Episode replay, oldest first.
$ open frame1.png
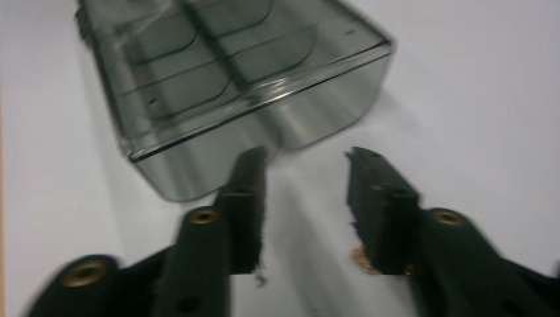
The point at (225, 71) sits 19.1 centimetres from the camera.
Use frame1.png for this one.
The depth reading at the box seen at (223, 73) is 19.1 centimetres.
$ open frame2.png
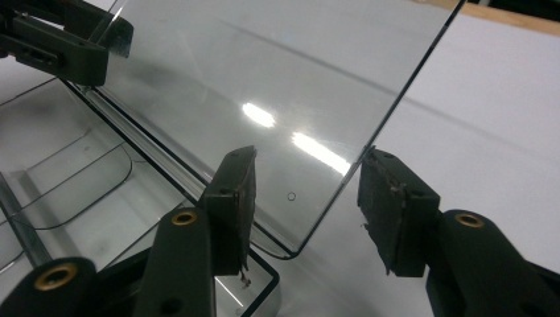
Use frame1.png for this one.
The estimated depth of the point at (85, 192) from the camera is 14.7 centimetres.
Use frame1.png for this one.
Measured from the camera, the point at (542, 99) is 17.4 centimetres away.
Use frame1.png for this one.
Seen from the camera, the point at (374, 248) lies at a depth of 7.9 centimetres.
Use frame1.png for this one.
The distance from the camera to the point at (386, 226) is 7.5 centimetres.
